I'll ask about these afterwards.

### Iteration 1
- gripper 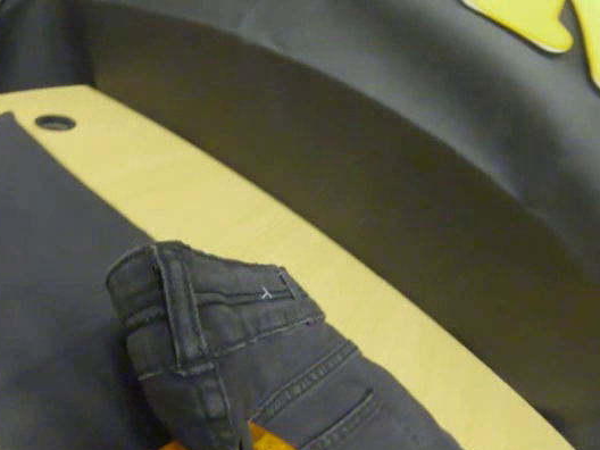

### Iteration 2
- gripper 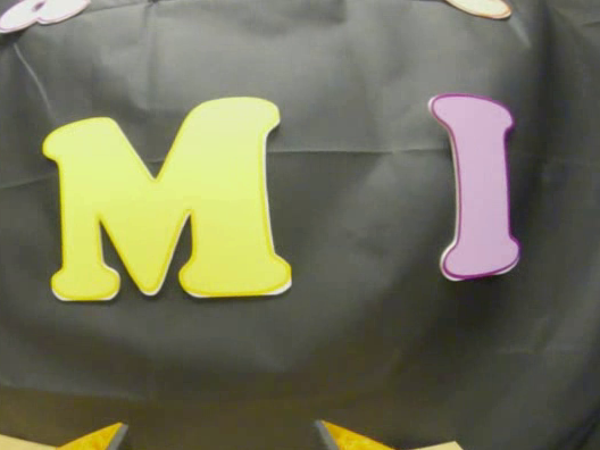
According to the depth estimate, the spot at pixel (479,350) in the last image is 57.9 cm from the camera.
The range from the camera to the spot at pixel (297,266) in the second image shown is 56.5 cm.
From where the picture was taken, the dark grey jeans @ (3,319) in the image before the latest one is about 14.5 cm away.
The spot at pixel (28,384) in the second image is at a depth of 47.5 cm.
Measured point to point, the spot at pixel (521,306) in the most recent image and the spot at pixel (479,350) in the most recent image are 12.7 cm apart.
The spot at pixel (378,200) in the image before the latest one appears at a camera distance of 40.6 cm.
